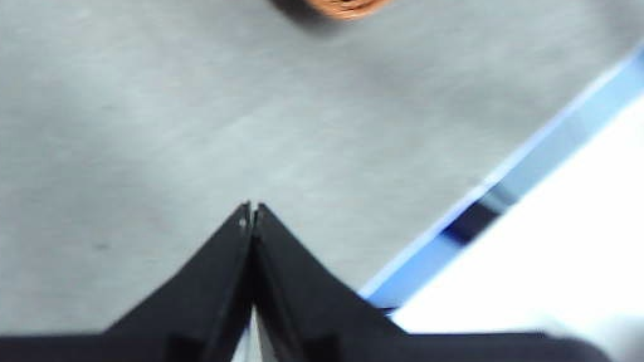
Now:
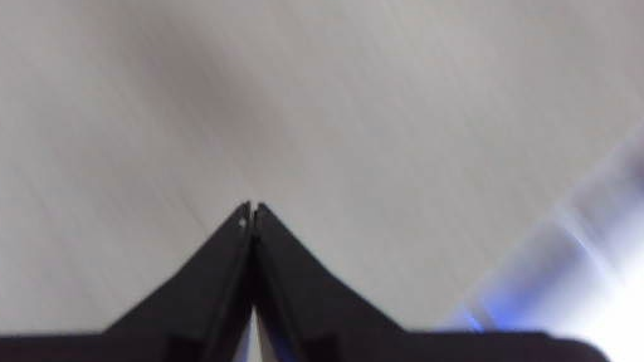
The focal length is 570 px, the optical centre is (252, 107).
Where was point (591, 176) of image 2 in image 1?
[416, 207]
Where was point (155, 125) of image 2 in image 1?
[66, 158]
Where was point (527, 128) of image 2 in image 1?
[371, 170]
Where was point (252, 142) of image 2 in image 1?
[152, 175]
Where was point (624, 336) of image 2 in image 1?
hidden
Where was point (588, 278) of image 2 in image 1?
[413, 285]
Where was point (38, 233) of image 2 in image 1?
out of view
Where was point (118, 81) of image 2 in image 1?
[34, 119]
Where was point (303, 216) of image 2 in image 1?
[193, 238]
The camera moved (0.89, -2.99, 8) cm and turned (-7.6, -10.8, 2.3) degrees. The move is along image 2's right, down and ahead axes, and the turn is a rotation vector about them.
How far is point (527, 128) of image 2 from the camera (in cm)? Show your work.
Same point in image 1: (371, 170)
Lens distortion: small
Corrected for the turn = (371, 170) rotated by (7.6, 10.8, -2.3) degrees = (489, 88)
Shift in y = 88 − 128 = -40 px
Pixels from centre = 88 − 107 = -19 px
Depth = (focal length × move down − pixels from centre × move ahead) ÷ shift = (570 × (-2.99) − (-19) × 8) ÷ (-40) = (-1704.3 − (-152)) ÷ (-40) = -1552.3 ÷ (-40) = 38.8 cm
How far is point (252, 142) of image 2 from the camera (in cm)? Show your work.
Same point in image 1: (152, 175)
Lens distortion: small
Corrected for the turn = (152, 175) rotated by (7.6, 10.8, -2.3) degrees = (262, 100)
Shift in y = 100 − 142 = -42 px
Pixels from centre = 100 − 107 = -7 px
Depth = (focal length × move down − pixels from centre × move ahead) ÷ shift = (570 × (-2.99) − (-7) × 8) ÷ (-42) = (-1704.3 − (-56)) ÷ (-42) = -1648.3 ÷ (-42) = 39.2 cm
